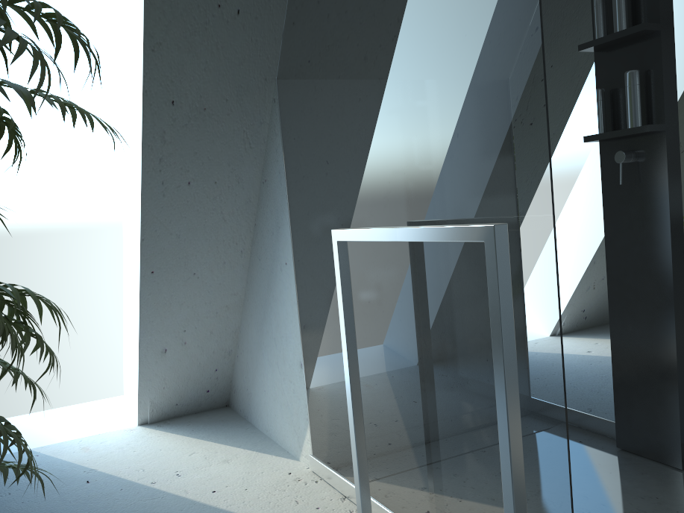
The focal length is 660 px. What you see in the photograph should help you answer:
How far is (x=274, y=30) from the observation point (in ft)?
6.96

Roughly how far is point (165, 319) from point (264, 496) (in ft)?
2.93

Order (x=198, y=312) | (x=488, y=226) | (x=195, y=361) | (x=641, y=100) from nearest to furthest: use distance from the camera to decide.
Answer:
(x=488, y=226)
(x=641, y=100)
(x=198, y=312)
(x=195, y=361)

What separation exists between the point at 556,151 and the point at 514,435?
62.9 inches

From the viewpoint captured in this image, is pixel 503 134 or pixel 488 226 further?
pixel 503 134

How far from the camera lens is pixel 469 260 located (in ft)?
4.59

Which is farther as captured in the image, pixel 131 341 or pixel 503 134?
pixel 131 341

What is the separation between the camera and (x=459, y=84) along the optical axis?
1.37 metres

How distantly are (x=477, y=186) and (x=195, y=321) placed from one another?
1733 millimetres

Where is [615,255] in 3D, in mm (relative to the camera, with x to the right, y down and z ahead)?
(913, -3, 2230)

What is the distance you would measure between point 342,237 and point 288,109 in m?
0.70

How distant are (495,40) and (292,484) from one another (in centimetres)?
160

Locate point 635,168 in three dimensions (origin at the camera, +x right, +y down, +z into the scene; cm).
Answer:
(93, -28, 212)

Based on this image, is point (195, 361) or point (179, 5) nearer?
point (179, 5)

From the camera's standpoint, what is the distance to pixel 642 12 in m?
2.04

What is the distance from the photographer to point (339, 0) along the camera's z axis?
1.77 meters

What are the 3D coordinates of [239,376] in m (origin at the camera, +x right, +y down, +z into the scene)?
(-0.47, 0.55, 3.01)

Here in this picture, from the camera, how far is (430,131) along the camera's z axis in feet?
4.83

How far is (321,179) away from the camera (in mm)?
1999

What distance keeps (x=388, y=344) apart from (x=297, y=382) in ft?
2.32

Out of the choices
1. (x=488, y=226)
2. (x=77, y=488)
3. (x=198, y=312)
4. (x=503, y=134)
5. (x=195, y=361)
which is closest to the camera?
(x=488, y=226)

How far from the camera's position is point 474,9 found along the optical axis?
130 centimetres

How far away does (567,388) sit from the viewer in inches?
102
